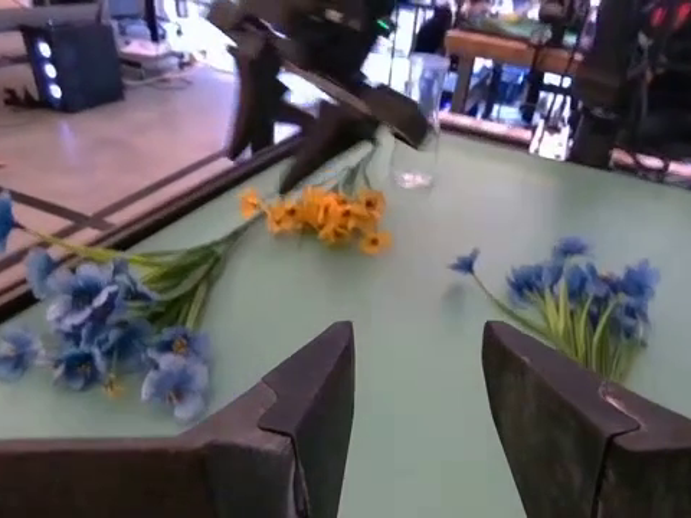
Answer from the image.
Prompt: Is the spot at pixel (619, 30) in excess of 100 centimeters from the lens?
Response: No.

Prompt: Guess how far the flowers at (576, 294) is from the lens. Reply in plain English.
Response: Somewhere near 35.4 centimeters.

Prompt: Distance from the spot at pixel (153, 141) to the flowers at (576, 294)? Reply in plain English.
Response: They're about 284.3 centimeters apart.

Prompt: Give me the direct distance from the spot at pixel (341, 383) to the spot at pixel (619, 30). Reply in plain English.
Response: roughly 61.2 centimeters

Prompt: Which is nearer to us in this shot, the spot at pixel (341, 383) or the spot at pixel (376, 291)? Reply in plain English.
Response: The spot at pixel (341, 383) is closer to the camera.

Prompt: Looking at this photo, is the spot at pixel (206, 370) farther from the camera than the spot at pixel (436, 333)?
Response: No.

Prompt: what depth is the spot at pixel (572, 458) at
Reply in plain English.
Response: The spot at pixel (572, 458) sits about 6.4 centimeters away.

